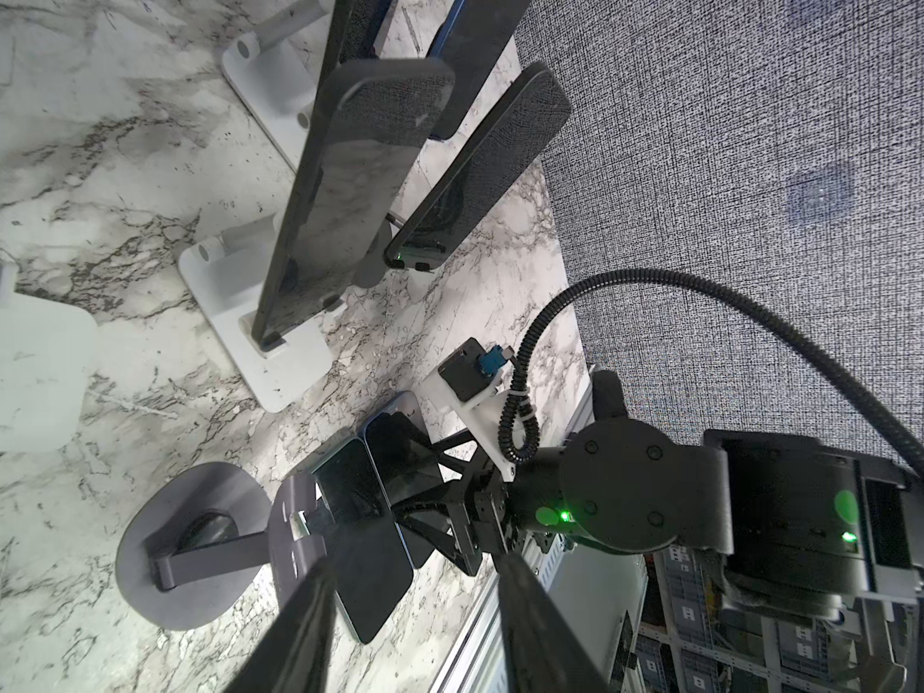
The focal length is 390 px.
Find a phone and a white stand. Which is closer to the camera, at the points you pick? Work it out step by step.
Phone: at (378, 103), depth: about 12.8 cm
White stand: at (224, 267), depth: about 24.4 cm
Depths: 12.8 < 24.4
Closer to the camera: phone
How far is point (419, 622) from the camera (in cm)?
36.3
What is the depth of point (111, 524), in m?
0.201
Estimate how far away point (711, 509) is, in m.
0.175
